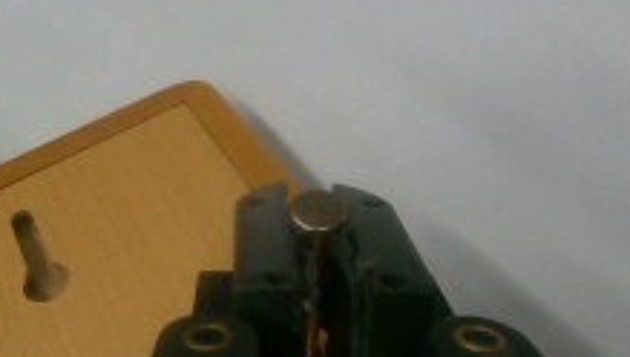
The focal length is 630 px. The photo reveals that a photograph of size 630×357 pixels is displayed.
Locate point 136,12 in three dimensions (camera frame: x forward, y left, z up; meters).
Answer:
(0.229, 0.066, 0.061)

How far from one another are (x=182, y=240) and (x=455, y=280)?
6.2 cm

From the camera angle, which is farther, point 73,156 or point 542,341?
point 73,156

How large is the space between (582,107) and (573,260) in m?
0.041

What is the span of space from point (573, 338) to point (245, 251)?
0.081 metres

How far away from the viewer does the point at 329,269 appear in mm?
90

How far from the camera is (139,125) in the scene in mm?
161

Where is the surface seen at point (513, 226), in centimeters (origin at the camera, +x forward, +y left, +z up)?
(14.8, -4.5, -1.1)

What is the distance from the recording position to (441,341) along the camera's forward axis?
71 mm

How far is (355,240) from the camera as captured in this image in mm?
88

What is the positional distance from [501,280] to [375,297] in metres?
0.074

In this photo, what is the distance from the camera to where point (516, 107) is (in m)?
0.165

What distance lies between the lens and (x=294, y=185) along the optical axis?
0.135 meters

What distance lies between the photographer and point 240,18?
212 mm

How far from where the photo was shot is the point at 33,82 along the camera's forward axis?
0.728ft

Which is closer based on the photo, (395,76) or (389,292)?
(389,292)

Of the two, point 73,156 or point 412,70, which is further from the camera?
point 412,70

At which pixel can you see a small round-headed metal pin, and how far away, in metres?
(320, 211), 0.092 metres
